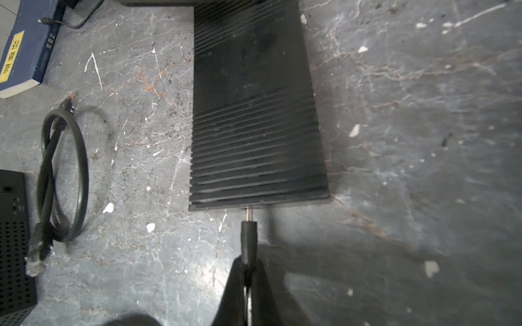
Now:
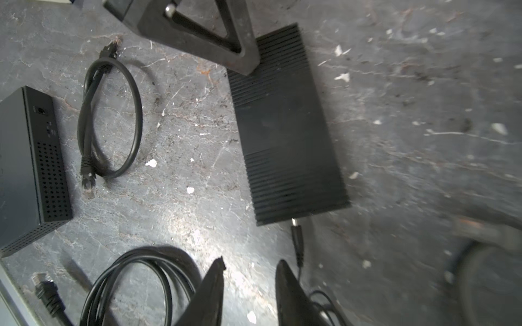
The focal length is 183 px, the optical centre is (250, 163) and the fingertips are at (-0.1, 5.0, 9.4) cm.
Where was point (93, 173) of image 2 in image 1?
[49, 240]
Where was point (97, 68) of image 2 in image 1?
[50, 126]
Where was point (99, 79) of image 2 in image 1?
[57, 137]
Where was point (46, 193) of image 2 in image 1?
[1, 280]
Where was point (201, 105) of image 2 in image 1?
[151, 122]
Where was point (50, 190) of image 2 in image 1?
[7, 275]
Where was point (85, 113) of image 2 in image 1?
[44, 176]
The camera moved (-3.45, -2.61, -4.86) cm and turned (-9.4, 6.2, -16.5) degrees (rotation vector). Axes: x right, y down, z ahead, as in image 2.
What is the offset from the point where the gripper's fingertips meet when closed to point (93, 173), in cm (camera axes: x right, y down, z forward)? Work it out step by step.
Same point in image 1: (49, 240)
Lens distortion: small
Without the rotation = (49, 240) rotated by (9.4, -6.2, 16.5) degrees = (-5, 147)
Disparity in x = -5 - 93 = -98 px
Pixels from centre = -5 - 250 = -255 px
Depth = (focal length * move right - pixels from centre * move ahead) / disparity = (183 * (-3.45) - (-255) * (-4.86)) / (-98) = (-631.35 - 1239.3) / (-98) = -1870.65 / (-98) = 19.1 cm
Right of the camera ~ -16.3 cm
Down from the camera ~ 0.9 cm
Offset = (right, down, depth) - fingertips = (-16.3, 0.9, 19.1) - (-0.1, 5.0, 9.4) = (-16.2, -4.1, 9.7) cm
Would the fingertips close on that exact spot? no
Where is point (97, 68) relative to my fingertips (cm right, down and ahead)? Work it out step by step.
Same point in image 1: (50, 126)
Lens distortion: small
Without the rotation = (50, 126) rotated by (9.4, -6.2, 16.5) degrees = (9, 13)
Disparity in x = 9 - 97 = -88 px
Pixels from centre = 9 - 250 = -241 px
Depth = (focal length * move right - pixels from centre * move ahead) / disparity = (183 * (-3.45) - (-241) * (-4.86)) / (-88) = (-631.35 - 1171.26) / (-88) = -1802.61 / (-88) = 20.5 cm
Right of the camera ~ -17.1 cm
Down from the camera ~ -10.1 cm
Offset = (right, down, depth) - fingertips = (-17.1, -10.1, 20.5) - (-0.1, 5.0, 9.4) = (-17.0, -15.1, 11.1) cm
Would the fingertips close on that exact spot? no
